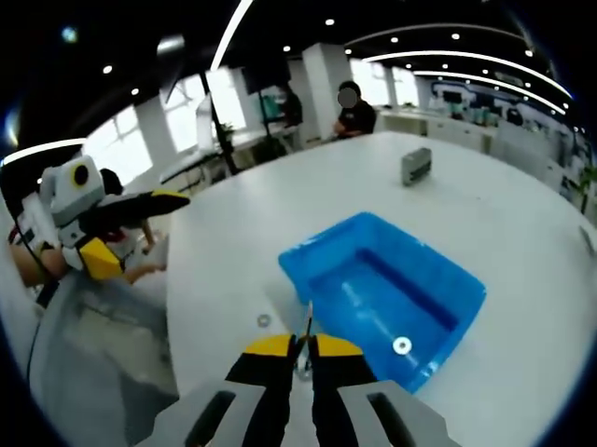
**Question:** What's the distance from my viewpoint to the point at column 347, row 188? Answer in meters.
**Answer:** 0.413m.

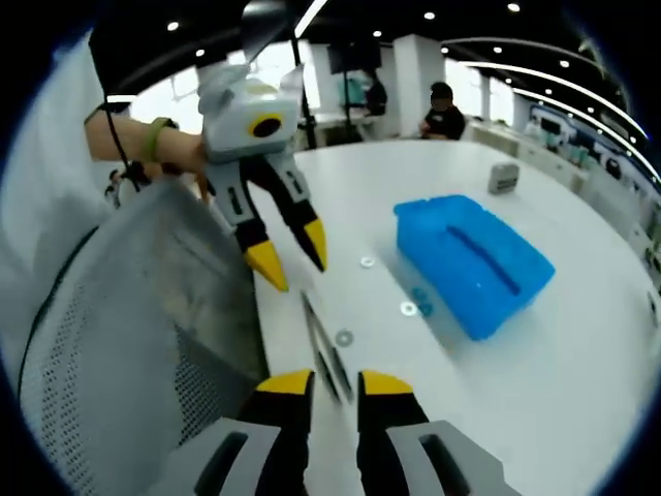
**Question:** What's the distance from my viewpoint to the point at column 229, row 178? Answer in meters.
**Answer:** 0.156m.

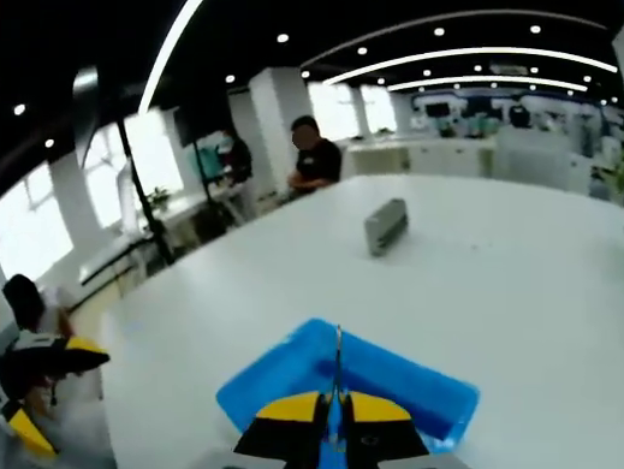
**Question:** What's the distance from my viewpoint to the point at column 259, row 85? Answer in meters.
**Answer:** 3.488m.

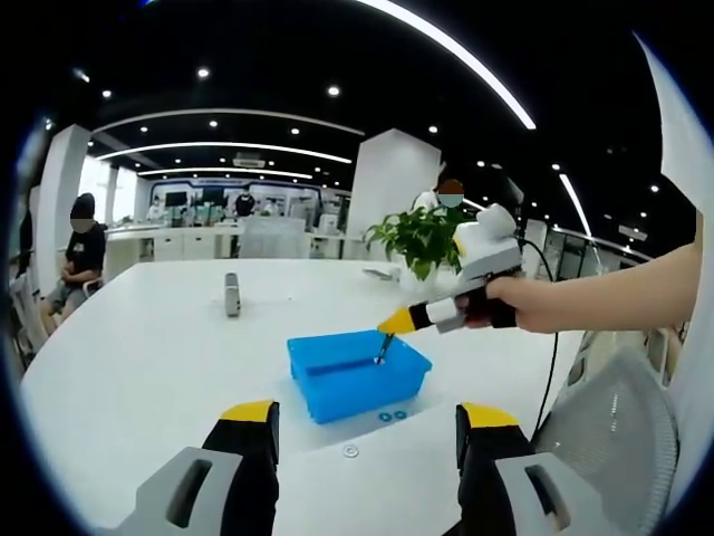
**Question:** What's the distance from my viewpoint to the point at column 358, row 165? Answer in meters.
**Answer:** 3.444m.

